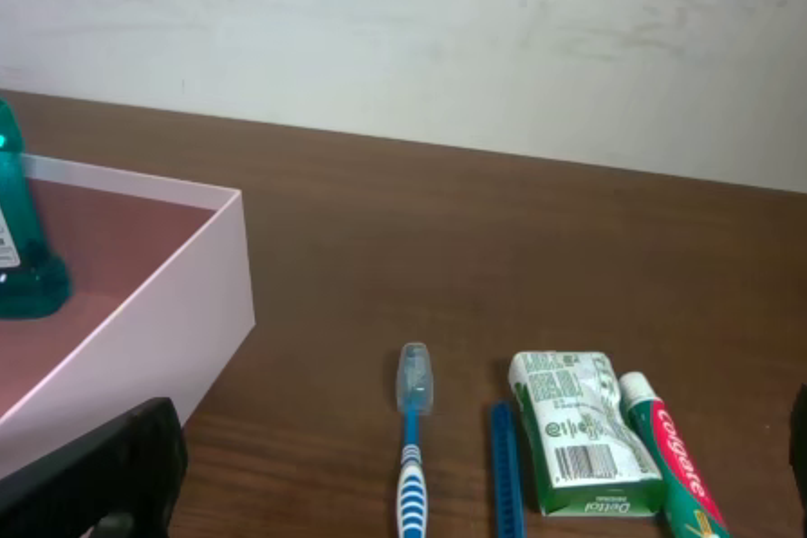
the toothpaste tube located at <692, 511> left or right of hand ... right
the blue comb located at <508, 479> left/right from fingers ... 2 centimetres right
forward distance from the jaw tips along the tool axis to the toothbrush located at <416, 380> ... 17 centimetres
the toothbrush located at <416, 380> L/R of the gripper ... left
the blue comb located at <508, 479> offset from fingertips along pointing direction ... 12 centimetres
viewer distance to the toothpaste tube located at <692, 511> ... 25 centimetres
Image up/down needed from the tool axis for the toothpaste tube located at <692, 511> ... down
